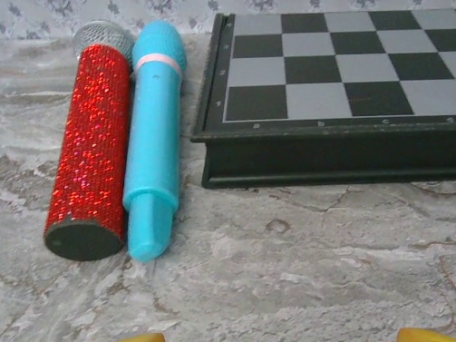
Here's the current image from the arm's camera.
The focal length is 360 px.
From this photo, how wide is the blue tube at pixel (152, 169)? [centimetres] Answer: Approximately 3.1 cm
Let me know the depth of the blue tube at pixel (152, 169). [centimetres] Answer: Approximately 21.2 cm
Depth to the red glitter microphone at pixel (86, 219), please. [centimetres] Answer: Approximately 18.3 cm
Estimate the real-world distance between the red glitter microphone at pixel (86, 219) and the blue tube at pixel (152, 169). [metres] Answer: Approximately 0.048 m
